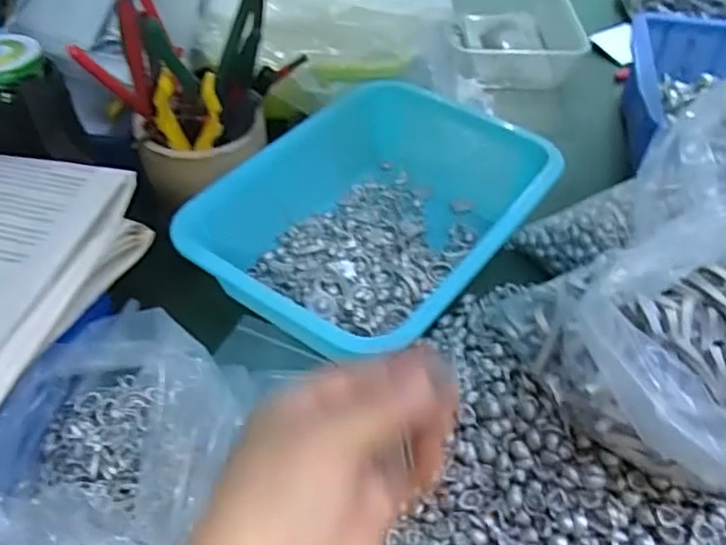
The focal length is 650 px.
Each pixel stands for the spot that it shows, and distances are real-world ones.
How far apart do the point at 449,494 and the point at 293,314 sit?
0.139 m

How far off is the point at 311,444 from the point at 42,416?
0.213 m

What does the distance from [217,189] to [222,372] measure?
0.142m

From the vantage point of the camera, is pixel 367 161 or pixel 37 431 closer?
pixel 37 431

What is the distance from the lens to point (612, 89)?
70.7 centimetres

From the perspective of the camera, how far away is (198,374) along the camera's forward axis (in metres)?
0.403

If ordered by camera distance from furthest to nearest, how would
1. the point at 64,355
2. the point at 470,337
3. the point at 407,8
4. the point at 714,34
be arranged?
1. the point at 714,34
2. the point at 407,8
3. the point at 470,337
4. the point at 64,355

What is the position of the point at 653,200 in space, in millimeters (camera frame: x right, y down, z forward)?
(204, -50, 459)

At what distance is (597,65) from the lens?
745mm

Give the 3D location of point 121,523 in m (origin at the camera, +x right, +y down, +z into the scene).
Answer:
(-0.126, 0.131, 0.341)

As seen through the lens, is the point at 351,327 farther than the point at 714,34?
No

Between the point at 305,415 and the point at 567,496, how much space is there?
16.7 cm

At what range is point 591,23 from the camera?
836 millimetres

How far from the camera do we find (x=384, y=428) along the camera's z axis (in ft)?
0.813

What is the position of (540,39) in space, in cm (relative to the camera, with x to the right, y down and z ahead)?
(21.4, -28.2, 78.8)

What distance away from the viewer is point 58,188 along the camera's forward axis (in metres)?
0.379

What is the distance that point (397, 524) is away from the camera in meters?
0.362

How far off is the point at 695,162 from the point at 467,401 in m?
0.208

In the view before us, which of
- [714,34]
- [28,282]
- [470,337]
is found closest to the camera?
[28,282]

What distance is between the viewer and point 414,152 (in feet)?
1.920

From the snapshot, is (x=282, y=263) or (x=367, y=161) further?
(x=367, y=161)

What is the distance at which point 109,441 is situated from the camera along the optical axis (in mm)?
369

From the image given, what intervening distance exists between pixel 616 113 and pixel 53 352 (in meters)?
0.577
